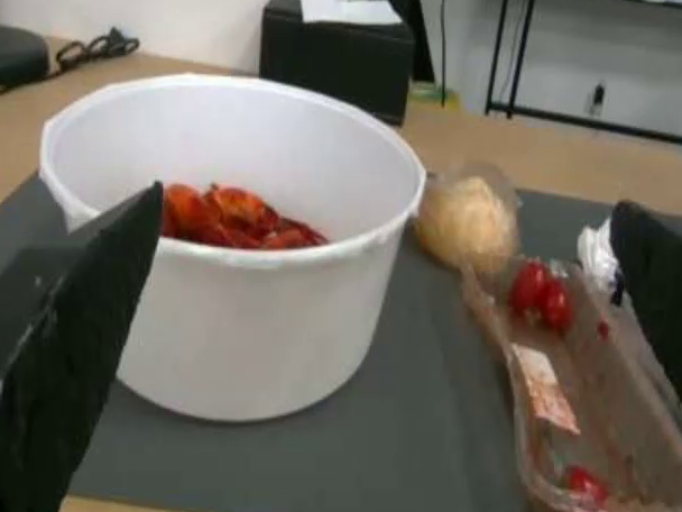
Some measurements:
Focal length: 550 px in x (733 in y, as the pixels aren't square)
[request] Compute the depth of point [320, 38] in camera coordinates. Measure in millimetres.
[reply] 652 millimetres.
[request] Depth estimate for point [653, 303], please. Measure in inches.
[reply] 4.0 inches.
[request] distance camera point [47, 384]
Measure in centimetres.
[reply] 8.0 centimetres.
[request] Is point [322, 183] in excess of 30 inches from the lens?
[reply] No.
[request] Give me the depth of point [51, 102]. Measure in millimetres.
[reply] 589 millimetres.
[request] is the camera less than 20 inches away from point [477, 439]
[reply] Yes.
